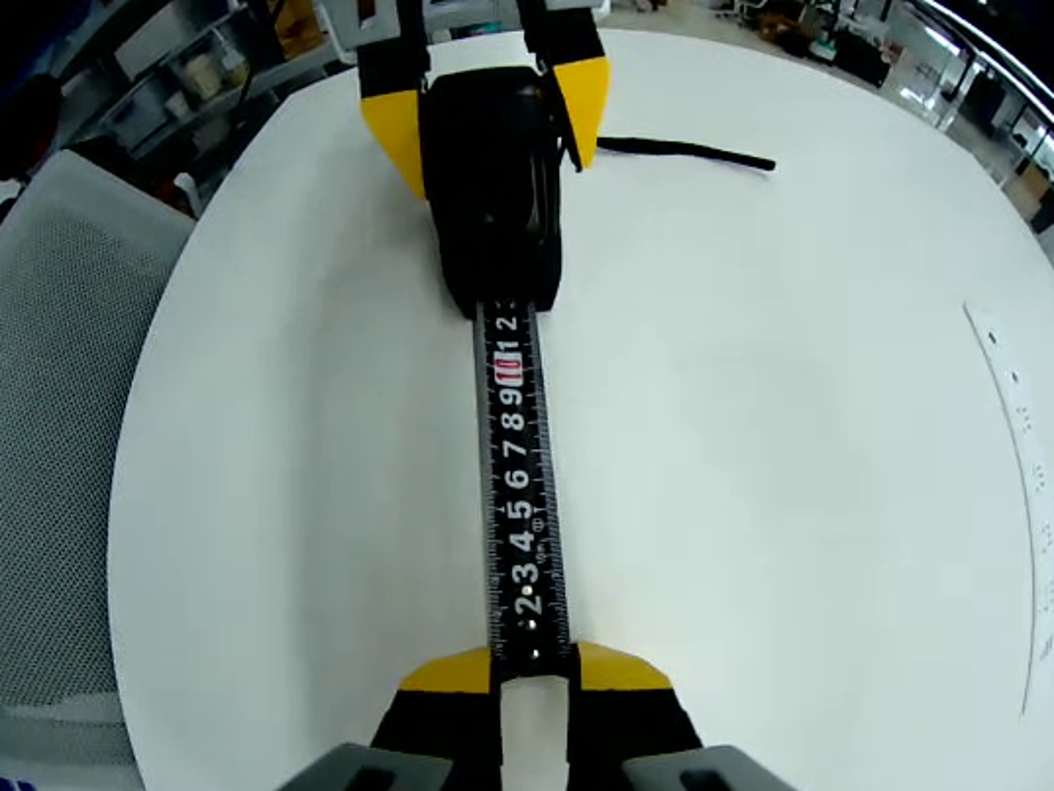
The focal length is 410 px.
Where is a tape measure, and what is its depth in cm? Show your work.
Pixel: (519, 479)
Edges: (483, 492), (554, 485)
Span in the image = √((554 − 483)² + (492 − 485)²) = 71 px
True span ≈ 2.2 cm
Distance = focal length × true span ÷ span in the image = 410 × 2.2 ÷ 71 = 12.7 cm
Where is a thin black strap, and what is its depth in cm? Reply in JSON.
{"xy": [632, 146], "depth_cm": 18.8}
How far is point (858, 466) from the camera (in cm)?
13.3
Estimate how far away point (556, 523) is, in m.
0.127
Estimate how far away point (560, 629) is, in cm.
11.5
